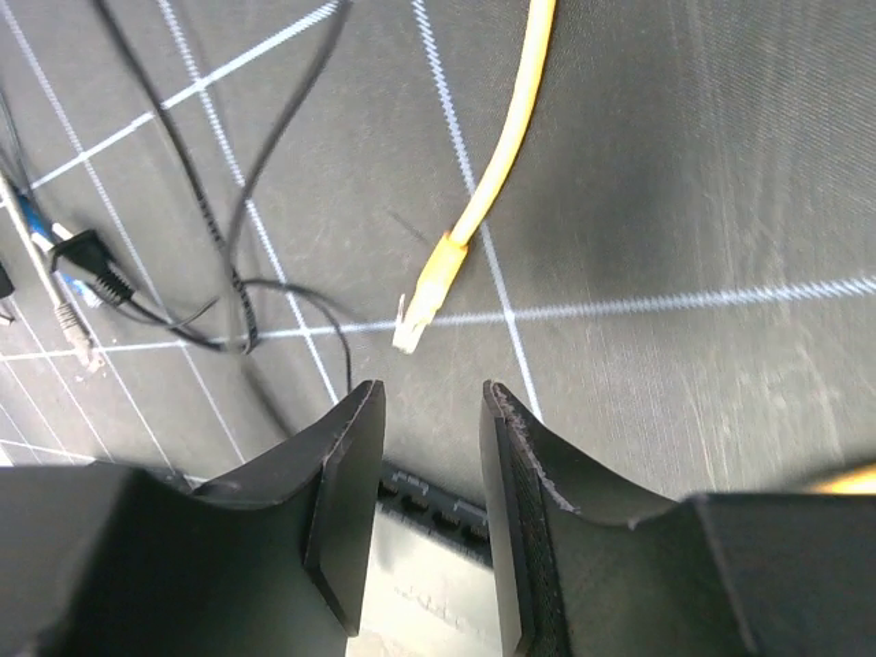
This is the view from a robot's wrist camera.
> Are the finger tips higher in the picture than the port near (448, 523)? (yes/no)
Yes.
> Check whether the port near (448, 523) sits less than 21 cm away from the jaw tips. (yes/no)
Yes.
